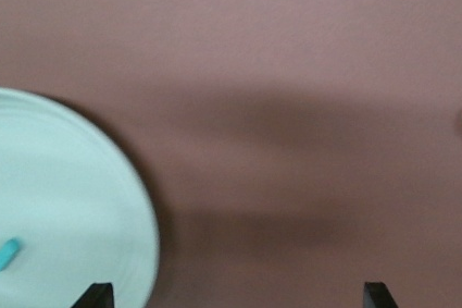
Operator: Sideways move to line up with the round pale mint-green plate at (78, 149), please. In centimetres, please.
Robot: left: 11.2 cm
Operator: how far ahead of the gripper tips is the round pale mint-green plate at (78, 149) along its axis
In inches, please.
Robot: around 4.4 in
